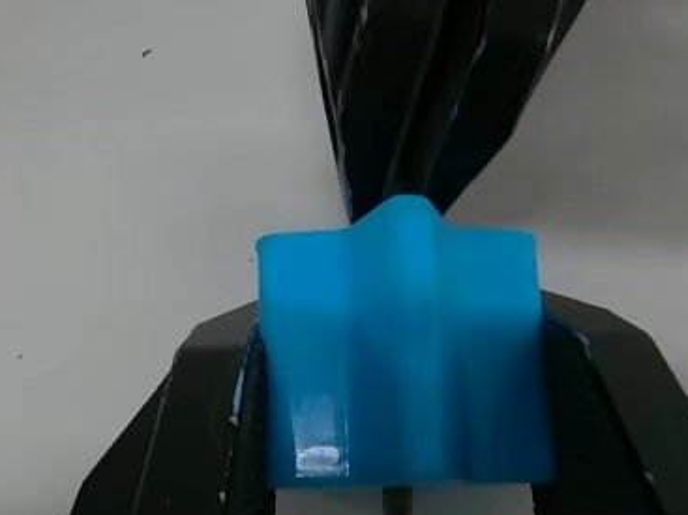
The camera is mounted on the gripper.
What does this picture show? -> A glossy blue object is held between the black fingers of a gripper above a plain pale surface.
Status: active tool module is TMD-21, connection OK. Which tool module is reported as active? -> TMD-21
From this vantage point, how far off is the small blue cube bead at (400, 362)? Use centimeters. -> 7.6 centimeters.
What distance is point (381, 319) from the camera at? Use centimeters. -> 7.8 centimeters.
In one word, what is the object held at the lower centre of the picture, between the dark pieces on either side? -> Block
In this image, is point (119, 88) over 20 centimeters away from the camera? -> No.
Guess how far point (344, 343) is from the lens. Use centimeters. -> 7.9 centimeters.
